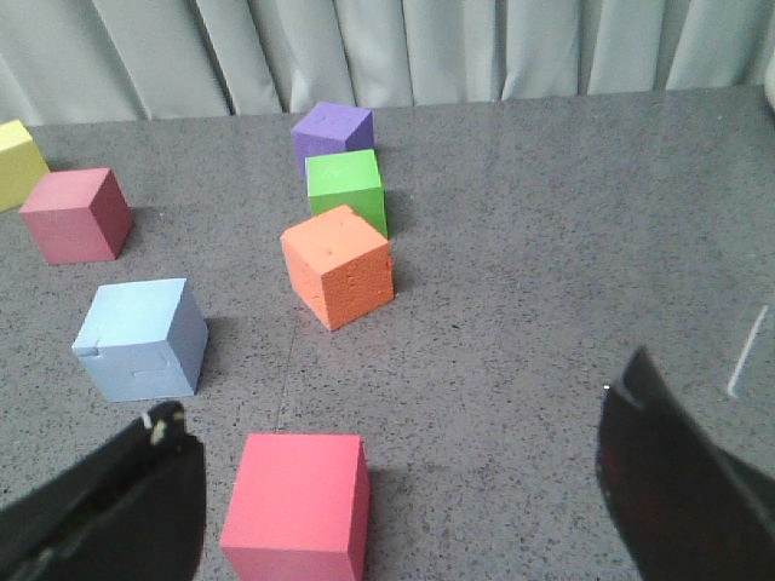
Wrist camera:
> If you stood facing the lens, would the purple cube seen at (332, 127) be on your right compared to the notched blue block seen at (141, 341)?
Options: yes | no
no
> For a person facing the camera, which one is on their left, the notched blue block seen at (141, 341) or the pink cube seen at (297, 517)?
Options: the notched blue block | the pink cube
the pink cube
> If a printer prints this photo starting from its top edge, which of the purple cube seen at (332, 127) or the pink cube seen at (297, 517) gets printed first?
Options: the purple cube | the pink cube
the purple cube
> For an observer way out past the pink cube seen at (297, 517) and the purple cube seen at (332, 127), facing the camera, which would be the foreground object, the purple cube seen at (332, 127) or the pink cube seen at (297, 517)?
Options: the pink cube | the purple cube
the purple cube
